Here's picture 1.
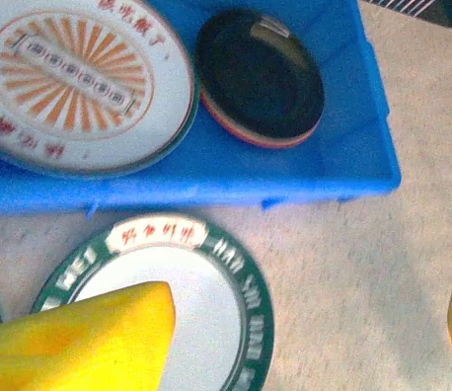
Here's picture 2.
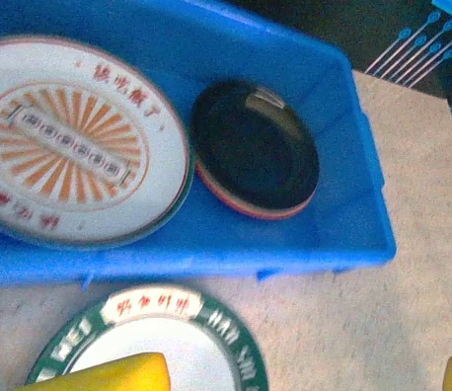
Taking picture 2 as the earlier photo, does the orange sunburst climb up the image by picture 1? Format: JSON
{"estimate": "yes"}
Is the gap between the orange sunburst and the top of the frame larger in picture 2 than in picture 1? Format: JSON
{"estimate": "yes"}
